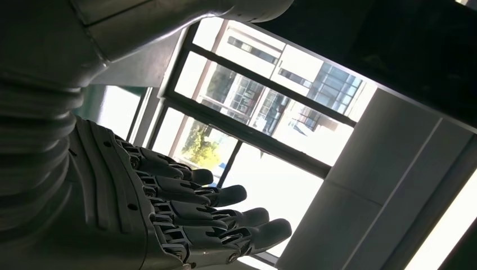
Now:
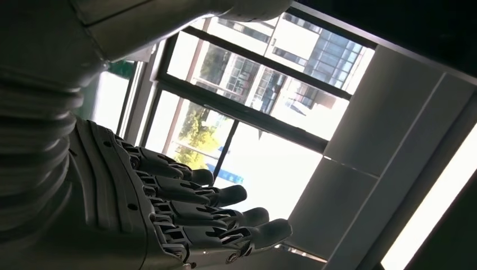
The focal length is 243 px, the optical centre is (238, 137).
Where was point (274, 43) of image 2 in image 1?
[280, 64]
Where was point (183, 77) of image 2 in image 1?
[189, 95]
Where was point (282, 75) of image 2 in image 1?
[286, 97]
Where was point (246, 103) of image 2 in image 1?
[249, 122]
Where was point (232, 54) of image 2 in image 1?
[238, 74]
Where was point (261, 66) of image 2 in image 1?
[266, 87]
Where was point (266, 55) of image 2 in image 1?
[272, 78]
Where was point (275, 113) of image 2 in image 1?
[278, 135]
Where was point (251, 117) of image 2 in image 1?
[254, 138]
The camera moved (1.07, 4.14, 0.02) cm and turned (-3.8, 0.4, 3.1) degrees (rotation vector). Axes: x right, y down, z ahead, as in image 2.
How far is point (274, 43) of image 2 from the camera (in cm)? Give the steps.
Same point in image 1: (280, 64)
Lens distortion: small
With the camera's turn undone = (280, 64) rotated by (3.8, -0.4, -3.1) degrees = (275, 44)
Parallax in x = 275 - 274 = 1 px, too small to triangulate
Estimated depth ≈ 283.7 cm
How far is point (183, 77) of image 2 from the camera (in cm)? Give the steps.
Same point in image 1: (189, 95)
Lens distortion: small
With the camera's turn undone = (189, 95) rotated by (3.8, -0.4, -3.1) degrees = (184, 81)
Parallax in y = 81 - 77 = 4 px, too small to triangulate
Estimated depth ≈ 292.7 cm
